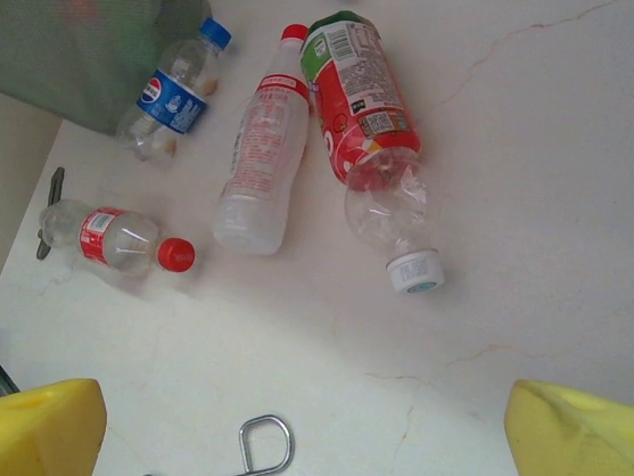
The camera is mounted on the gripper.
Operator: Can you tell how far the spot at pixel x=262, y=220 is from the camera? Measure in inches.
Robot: 12.7 inches
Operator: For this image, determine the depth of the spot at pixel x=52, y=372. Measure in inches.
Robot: 20.0 inches
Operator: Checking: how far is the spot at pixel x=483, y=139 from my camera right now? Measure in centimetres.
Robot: 29.9 centimetres
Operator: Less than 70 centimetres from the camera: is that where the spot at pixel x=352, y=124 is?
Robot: yep
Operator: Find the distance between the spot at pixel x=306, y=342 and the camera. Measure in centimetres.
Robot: 33.0 centimetres
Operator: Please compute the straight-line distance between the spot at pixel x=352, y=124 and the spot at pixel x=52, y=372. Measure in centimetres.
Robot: 46.4 centimetres
